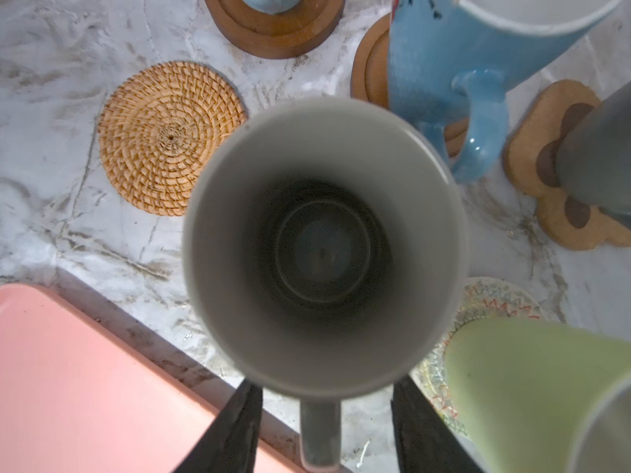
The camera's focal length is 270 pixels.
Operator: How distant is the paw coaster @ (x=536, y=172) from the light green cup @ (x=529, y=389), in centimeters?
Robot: 15
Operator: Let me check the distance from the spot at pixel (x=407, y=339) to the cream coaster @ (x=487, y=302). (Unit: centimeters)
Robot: 14
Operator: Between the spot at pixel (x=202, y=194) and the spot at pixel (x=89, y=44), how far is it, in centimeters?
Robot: 23
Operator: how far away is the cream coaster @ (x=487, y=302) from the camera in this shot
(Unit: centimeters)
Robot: 18
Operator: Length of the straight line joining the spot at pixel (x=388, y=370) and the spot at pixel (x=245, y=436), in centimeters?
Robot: 4
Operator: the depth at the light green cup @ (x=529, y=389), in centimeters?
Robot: 10
